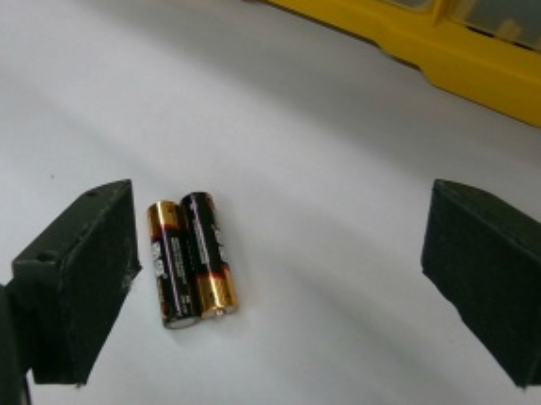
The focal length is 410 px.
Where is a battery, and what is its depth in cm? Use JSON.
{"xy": [208, 249], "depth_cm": 15.6}
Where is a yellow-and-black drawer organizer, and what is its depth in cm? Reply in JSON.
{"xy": [515, 25], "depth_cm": 16.4}
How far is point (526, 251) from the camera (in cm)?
6.8
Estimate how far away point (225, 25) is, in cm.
23.9
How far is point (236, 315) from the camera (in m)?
0.152
